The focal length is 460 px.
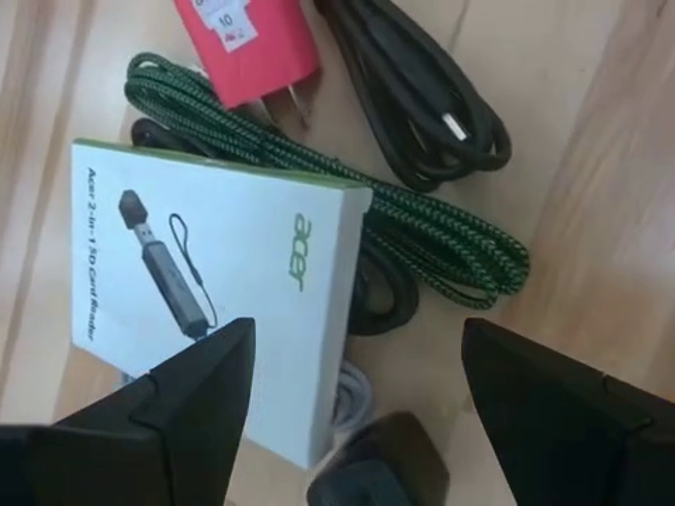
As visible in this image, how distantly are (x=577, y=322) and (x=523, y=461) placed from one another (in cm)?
8.0

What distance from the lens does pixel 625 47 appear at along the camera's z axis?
143mm

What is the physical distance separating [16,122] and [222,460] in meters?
0.234

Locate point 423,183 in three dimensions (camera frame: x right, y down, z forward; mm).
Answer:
(27, -22, 143)

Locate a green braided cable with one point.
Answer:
(429, 231)

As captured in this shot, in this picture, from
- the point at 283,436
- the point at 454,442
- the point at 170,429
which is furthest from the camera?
the point at 454,442

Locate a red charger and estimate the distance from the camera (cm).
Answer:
(248,51), 14.3 cm

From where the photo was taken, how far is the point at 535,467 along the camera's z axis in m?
0.079

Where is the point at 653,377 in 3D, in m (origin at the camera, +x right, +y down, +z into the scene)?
(0.096, 0.038, 0.142)

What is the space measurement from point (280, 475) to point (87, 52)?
21.2 cm

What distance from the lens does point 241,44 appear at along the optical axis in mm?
142

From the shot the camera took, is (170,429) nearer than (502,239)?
Yes

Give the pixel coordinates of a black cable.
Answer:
(412, 97)

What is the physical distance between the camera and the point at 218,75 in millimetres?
150

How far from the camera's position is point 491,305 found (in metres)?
0.142

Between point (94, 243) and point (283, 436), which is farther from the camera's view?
point (94, 243)

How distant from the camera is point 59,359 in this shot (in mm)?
223

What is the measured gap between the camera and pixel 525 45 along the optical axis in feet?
0.497

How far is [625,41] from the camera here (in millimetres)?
142

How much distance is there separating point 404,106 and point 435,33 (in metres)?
0.042
